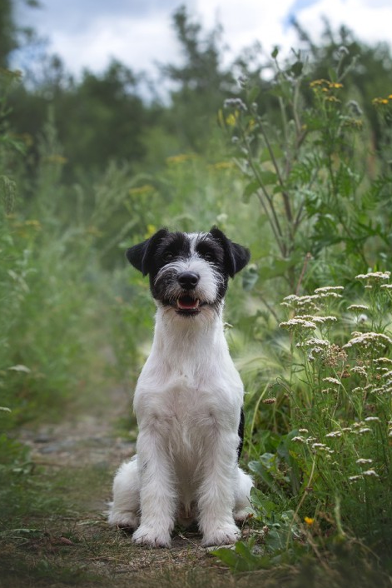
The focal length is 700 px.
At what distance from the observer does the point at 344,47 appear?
17.3 feet

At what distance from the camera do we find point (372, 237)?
6131 millimetres

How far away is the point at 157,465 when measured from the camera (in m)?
3.93

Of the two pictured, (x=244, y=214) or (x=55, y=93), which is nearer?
(x=244, y=214)

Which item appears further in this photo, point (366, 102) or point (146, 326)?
point (366, 102)

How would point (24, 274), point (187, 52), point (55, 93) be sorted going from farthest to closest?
point (55, 93) → point (187, 52) → point (24, 274)

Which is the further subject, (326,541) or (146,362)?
(146,362)

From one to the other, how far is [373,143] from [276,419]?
6.07 meters

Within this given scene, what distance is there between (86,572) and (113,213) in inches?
630

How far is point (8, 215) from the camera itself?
575 cm

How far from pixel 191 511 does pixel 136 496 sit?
338 millimetres

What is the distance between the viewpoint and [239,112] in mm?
5509

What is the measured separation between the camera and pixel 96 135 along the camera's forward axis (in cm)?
3071

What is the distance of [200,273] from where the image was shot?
385 centimetres

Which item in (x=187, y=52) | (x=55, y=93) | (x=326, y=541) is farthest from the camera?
(x=55, y=93)

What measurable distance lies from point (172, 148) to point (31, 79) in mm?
11432

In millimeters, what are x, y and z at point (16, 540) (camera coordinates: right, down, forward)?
(-938, 1287, 3674)

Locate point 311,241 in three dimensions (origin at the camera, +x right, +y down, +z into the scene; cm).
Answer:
(90, -41, 546)

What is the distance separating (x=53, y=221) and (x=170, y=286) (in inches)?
217

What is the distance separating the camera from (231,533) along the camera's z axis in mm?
3783

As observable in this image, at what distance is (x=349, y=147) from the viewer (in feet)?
18.7

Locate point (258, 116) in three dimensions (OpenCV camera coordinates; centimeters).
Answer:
(48, -136, 535)

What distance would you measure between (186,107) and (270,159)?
14.0m
